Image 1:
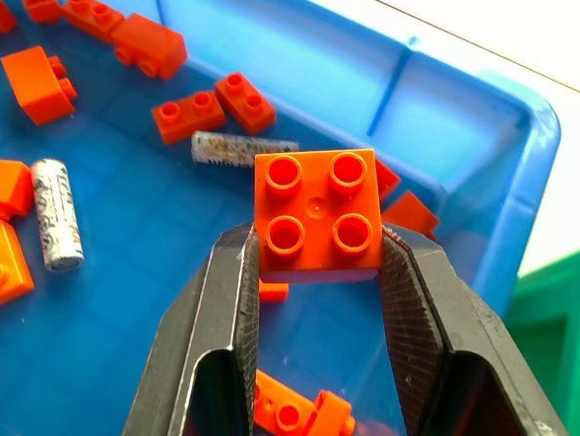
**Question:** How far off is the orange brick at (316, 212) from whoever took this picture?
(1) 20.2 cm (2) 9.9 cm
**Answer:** (2) 9.9 cm

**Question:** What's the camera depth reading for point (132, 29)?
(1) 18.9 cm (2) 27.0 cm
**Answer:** (1) 18.9 cm

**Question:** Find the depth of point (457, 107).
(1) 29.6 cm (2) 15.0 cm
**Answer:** (2) 15.0 cm

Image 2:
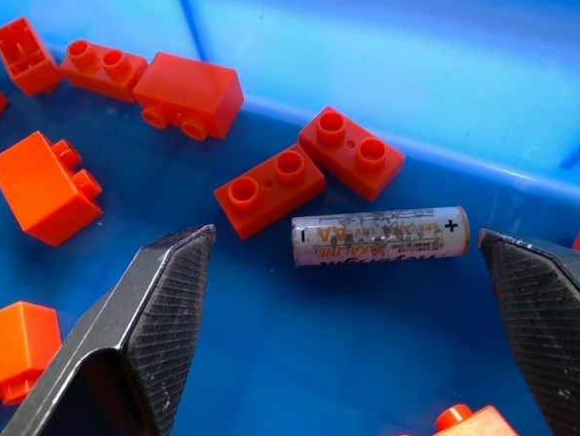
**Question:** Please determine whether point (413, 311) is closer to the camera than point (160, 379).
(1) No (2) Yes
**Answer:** (1) No

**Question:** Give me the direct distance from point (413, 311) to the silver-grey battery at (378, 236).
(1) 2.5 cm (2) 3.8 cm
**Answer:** (1) 2.5 cm

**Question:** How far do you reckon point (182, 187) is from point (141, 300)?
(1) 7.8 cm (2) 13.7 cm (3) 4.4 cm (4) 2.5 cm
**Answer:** (1) 7.8 cm

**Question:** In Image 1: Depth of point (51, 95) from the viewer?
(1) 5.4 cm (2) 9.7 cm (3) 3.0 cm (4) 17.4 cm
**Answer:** (4) 17.4 cm

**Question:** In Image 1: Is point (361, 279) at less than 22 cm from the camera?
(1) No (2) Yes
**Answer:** (2) Yes

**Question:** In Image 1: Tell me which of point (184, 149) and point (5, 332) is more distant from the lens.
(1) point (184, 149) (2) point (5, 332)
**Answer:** (1) point (184, 149)

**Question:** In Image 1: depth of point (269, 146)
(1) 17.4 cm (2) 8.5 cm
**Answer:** (1) 17.4 cm

